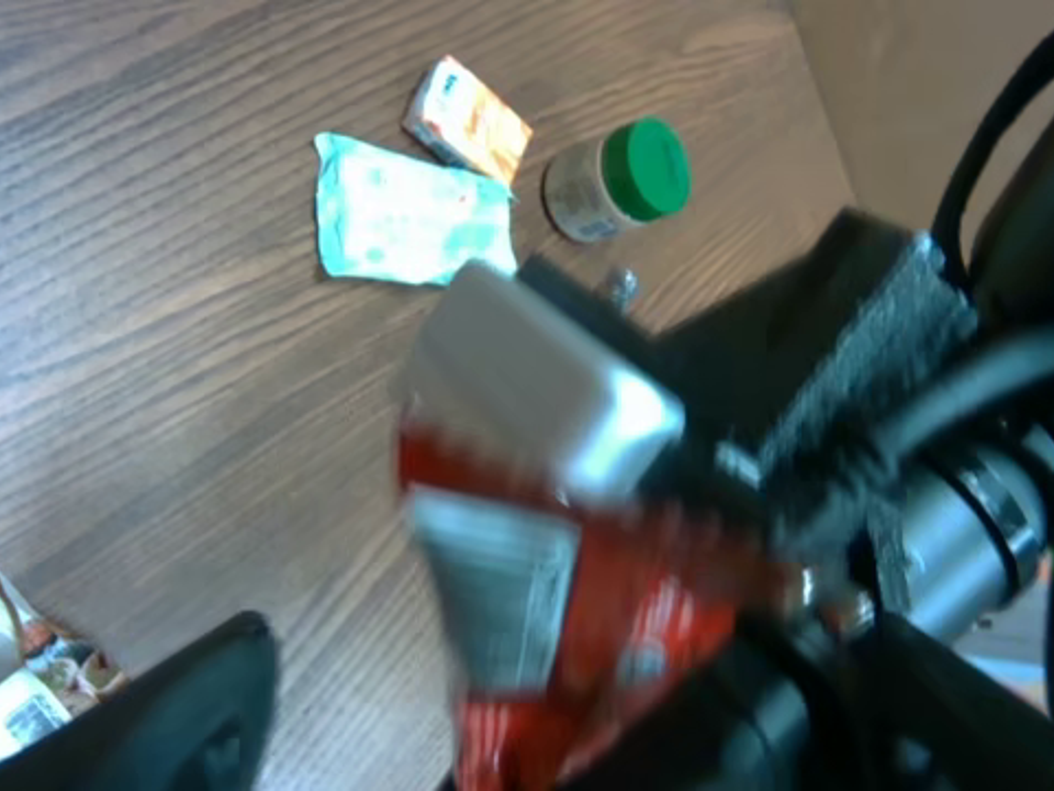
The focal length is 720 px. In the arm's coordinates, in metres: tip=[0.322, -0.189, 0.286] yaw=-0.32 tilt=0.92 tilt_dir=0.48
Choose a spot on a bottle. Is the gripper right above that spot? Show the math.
Bottle: pixel (615, 185)
Going straight down, the gripper lands at: (95, 543)
Gap right in the picture ≈ 0.260 m
Gap up in the picture ≈ 0.228 m
Picture right, in the arm's axes = (cos(yaw), sin(yaw)) = (cos(-0.32), sin(-0.32)) = (0.949, -0.315)
Picture up, in the arm's axes = (-sin(yaw), cos(yaw)) = (0.315, 0.949)
Move = gap right × picture right + gap up × picture up = 0.260 × (0.949, -0.315) + 0.228 × (0.315, 0.949) = (0.319, 0.134) m
Target = tip + move = (0.322, -0.189) + (0.319, 0.134) = (0.641, -0.055) m
Length of the move = √(0.319² + 0.134²) = 0.346 m
Lined up (within 0.02 m)? 0.346 ≥ 0.02, so no
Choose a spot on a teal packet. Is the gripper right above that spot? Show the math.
Teal packet: pixel (411, 216)
Going straight down, the gripper lands at: (95, 543)
Gap right in the picture ≈ 0.136 m
Gap up in the picture ≈ 0.183 m
Picture right, in the arm's axes = (cos(yaw), sin(yaw)) = (cos(-0.32), sin(-0.32)) = (0.949, -0.315)
Picture up, in the arm's axes = (-sin(yaw), cos(yaw)) = (0.315, 0.949)
Move = gap right × picture right + gap up × picture up = 0.136 × (0.949, -0.315) + 0.183 × (0.315, 0.949) = (0.187, 0.131) m
Target = tip + move = (0.322, -0.189) + (0.187, 0.131) = (0.509, -0.058) m
Length of the move = √(0.187² + 0.131²) = 0.228 m
Lined up (within 0.02 m)? 0.228 ≥ 0.02, so no
